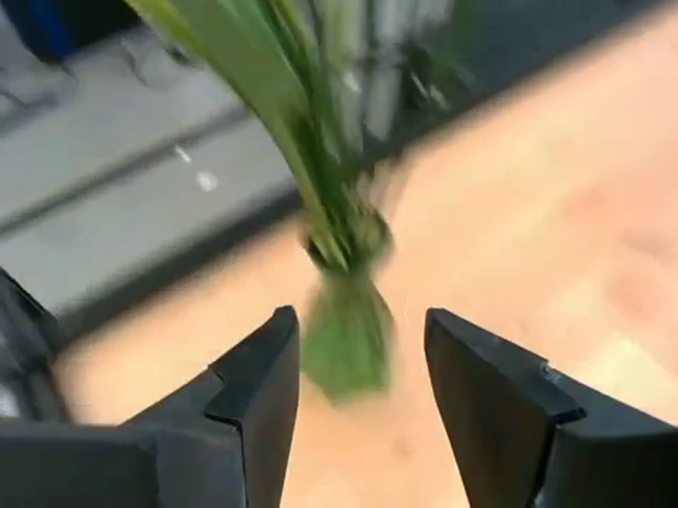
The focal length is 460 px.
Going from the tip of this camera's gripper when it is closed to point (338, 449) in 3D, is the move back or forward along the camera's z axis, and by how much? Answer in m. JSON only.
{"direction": "forward", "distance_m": 0.150}

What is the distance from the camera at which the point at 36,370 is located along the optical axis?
267 mm

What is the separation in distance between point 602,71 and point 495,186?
202 millimetres

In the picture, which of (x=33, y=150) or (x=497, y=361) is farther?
(x=33, y=150)

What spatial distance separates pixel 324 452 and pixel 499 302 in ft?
0.497

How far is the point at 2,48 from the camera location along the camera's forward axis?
83.20 inches

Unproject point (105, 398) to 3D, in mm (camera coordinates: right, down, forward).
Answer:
(-146, 91, 278)

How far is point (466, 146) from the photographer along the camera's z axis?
401mm

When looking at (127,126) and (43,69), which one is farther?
(43,69)

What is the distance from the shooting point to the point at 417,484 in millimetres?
249

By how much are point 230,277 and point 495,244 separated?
194mm

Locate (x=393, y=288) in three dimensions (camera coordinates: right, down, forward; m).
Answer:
(0.037, 0.024, 0.321)

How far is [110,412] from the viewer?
0.894ft

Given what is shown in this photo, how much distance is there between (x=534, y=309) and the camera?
309 mm

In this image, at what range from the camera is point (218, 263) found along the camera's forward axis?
1.075 ft

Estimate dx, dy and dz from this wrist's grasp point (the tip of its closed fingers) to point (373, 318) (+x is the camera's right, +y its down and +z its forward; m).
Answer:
(0.012, 0.013, 0.131)

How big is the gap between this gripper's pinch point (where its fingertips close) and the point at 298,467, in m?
0.179

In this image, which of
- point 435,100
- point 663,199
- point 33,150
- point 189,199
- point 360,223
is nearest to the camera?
point 360,223

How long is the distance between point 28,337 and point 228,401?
26.6cm

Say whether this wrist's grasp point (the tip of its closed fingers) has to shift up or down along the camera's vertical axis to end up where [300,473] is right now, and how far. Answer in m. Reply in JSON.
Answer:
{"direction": "down", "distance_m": 0.102}

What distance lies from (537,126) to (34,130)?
2.022 metres

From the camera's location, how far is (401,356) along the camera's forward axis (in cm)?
29.2

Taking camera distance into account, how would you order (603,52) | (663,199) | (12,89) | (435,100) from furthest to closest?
(12,89), (603,52), (435,100), (663,199)

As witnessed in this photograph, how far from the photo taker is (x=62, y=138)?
1.767 meters

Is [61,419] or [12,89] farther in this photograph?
[12,89]

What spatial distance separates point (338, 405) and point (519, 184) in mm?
230

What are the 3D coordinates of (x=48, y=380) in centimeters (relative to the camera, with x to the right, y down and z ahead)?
(-18.0, 7.8, 27.3)
